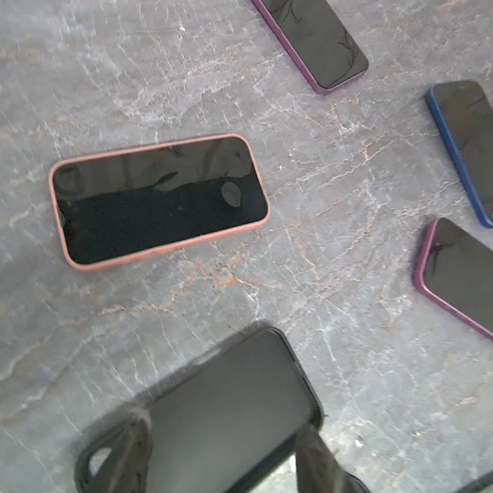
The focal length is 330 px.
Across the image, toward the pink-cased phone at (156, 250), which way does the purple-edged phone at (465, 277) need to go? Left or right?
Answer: Left.
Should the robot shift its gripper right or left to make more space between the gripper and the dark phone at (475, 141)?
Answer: Left.
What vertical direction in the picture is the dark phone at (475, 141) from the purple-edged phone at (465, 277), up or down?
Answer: Up.
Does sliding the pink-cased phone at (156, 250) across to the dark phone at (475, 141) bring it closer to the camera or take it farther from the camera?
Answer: Farther.
